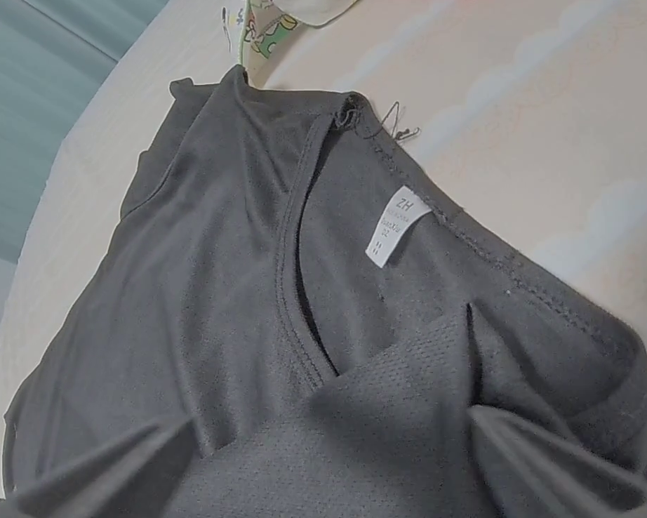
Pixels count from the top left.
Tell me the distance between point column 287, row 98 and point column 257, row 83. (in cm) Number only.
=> 9.2
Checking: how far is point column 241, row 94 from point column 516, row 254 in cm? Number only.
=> 17.6
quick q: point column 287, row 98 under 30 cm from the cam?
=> Yes.
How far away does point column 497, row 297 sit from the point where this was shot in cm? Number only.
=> 10.8
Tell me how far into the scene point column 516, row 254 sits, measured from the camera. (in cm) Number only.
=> 11.2
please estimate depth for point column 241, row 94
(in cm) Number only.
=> 20.4
